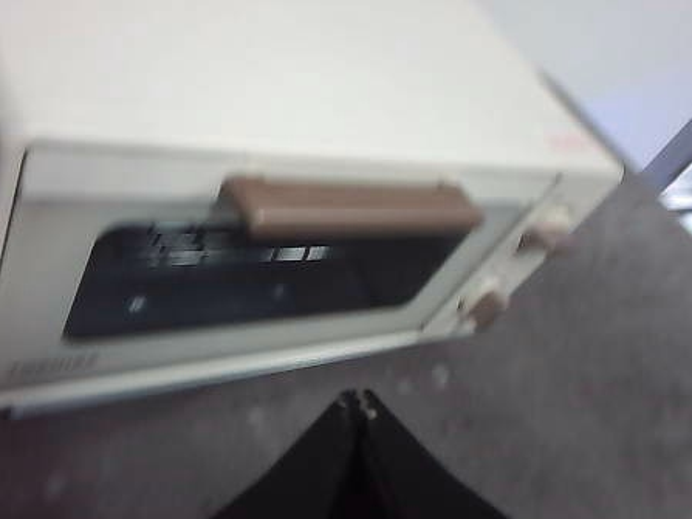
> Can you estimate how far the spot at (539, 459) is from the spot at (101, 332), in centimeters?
35.0 cm.
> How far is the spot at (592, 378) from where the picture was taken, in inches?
25.2 in.
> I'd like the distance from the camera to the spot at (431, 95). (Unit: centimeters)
39.4 cm.
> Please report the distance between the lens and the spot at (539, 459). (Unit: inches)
21.1 in.
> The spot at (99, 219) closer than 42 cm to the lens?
Yes.
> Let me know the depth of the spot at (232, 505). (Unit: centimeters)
8.8 cm.
